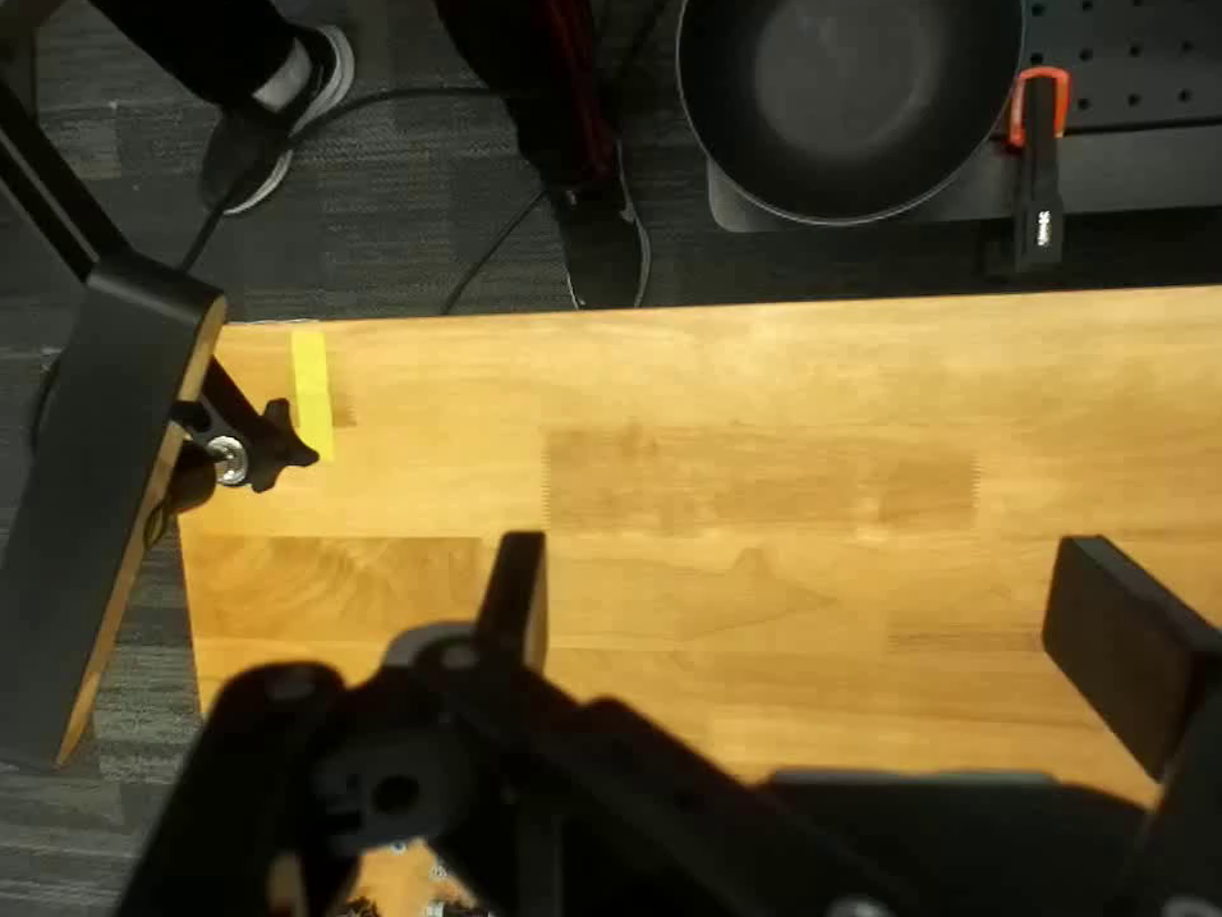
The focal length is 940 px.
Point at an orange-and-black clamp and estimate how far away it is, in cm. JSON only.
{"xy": [1038, 175], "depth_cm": 51.9}
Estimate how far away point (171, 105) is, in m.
1.47
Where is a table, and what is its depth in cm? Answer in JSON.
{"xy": [752, 380], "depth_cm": 59.0}
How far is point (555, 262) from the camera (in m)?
1.38
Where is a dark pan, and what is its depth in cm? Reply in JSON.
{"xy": [851, 85], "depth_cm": 55.8}
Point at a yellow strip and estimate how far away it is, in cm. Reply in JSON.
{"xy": [311, 394], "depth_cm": 65.5}
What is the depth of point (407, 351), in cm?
63.6
